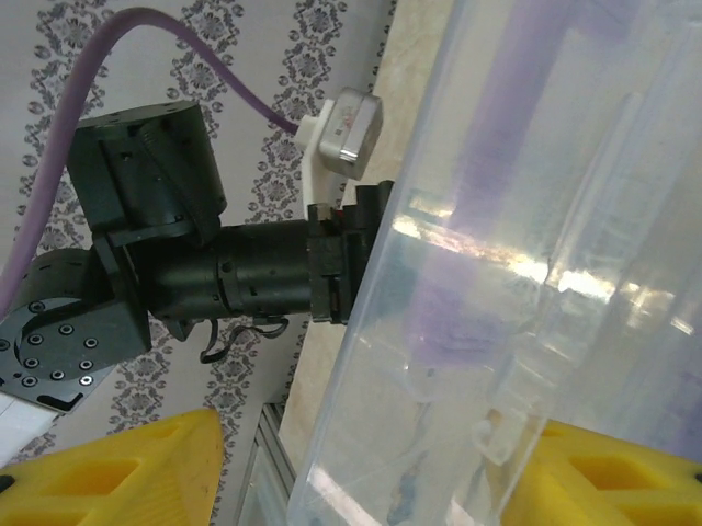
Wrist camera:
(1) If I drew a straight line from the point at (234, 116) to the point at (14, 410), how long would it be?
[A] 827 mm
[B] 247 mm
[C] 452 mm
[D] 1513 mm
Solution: C
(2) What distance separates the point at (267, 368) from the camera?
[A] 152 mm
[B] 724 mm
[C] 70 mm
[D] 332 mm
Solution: B
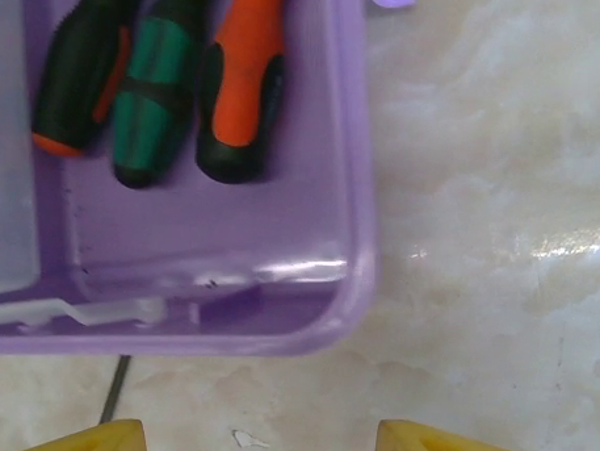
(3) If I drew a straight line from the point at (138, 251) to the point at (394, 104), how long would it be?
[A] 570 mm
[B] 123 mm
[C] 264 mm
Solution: B
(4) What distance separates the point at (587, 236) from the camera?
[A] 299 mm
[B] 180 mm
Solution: B
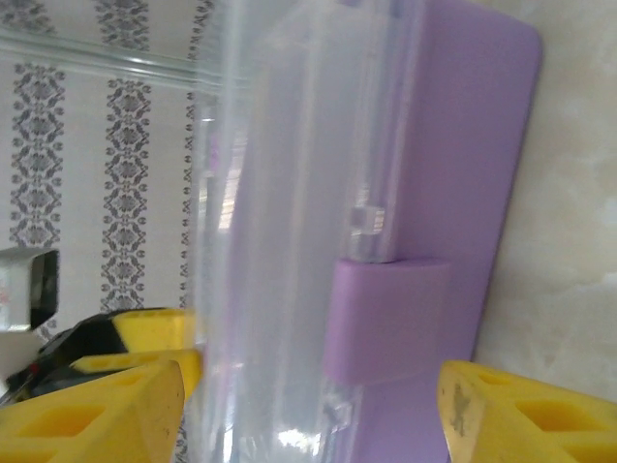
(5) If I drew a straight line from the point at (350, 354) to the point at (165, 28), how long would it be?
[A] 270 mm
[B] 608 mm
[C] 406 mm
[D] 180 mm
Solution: B
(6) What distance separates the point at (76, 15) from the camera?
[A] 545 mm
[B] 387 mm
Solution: A
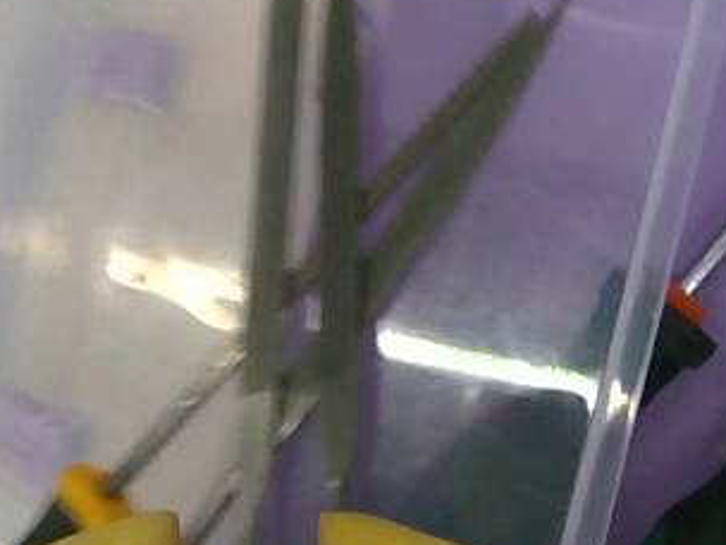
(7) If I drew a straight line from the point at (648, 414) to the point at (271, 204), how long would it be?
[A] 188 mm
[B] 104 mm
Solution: B
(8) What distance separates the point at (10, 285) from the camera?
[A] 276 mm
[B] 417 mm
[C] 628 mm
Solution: A
